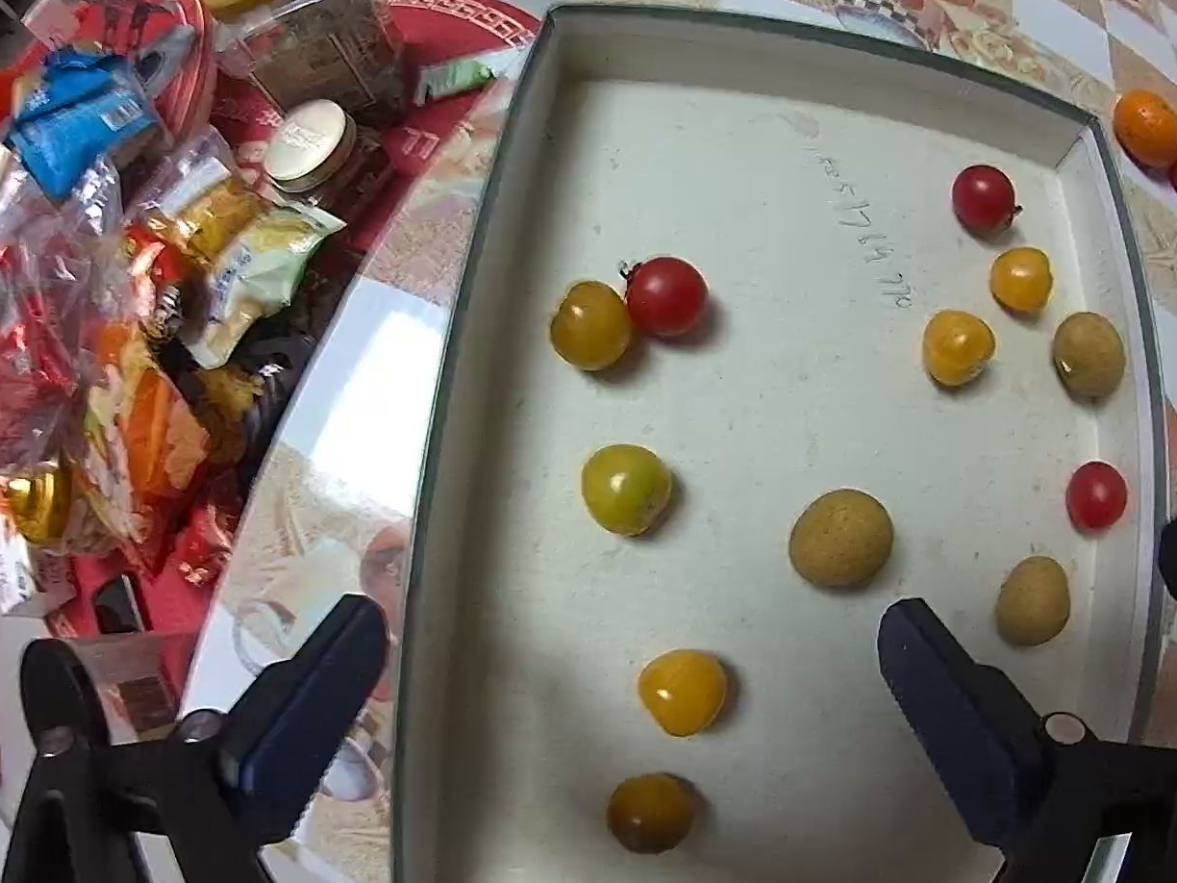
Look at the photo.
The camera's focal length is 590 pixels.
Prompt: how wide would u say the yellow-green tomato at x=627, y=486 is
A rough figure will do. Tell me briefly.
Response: Roughly 2 cm.

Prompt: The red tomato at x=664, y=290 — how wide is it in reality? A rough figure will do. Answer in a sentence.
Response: I'd say 2 cm.

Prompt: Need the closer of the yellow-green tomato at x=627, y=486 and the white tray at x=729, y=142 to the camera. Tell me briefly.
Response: The yellow-green tomato, I think.

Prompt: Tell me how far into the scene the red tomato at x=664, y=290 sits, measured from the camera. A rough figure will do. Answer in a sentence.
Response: Its depth is about 15 cm.

